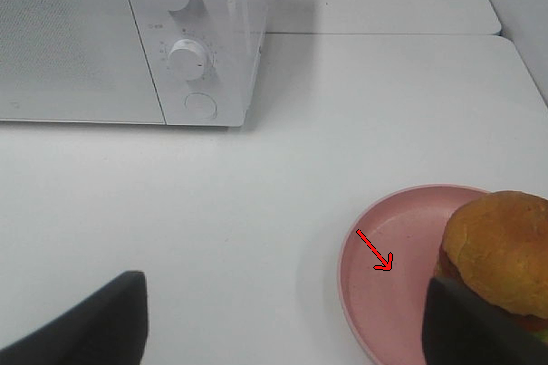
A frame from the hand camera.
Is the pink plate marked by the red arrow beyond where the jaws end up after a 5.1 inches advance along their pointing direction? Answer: yes
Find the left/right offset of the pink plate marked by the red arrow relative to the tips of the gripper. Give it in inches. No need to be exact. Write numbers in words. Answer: right: four inches
